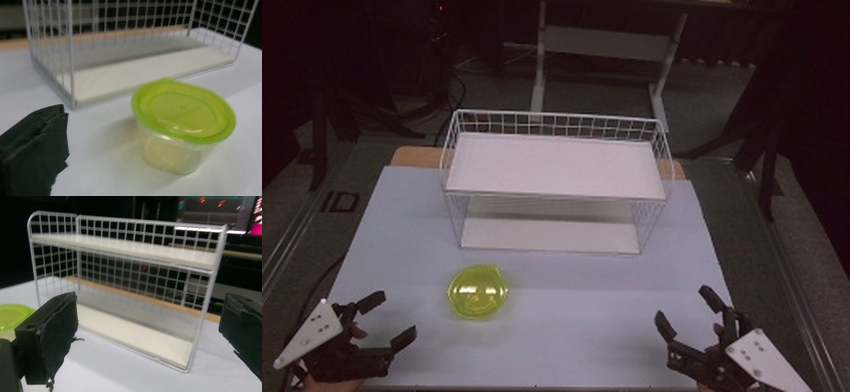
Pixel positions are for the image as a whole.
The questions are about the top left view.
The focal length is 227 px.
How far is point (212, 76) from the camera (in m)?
0.449
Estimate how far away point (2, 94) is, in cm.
30.3
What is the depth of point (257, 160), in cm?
26.7
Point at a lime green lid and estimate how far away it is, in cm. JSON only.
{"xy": [183, 124], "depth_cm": 20.2}
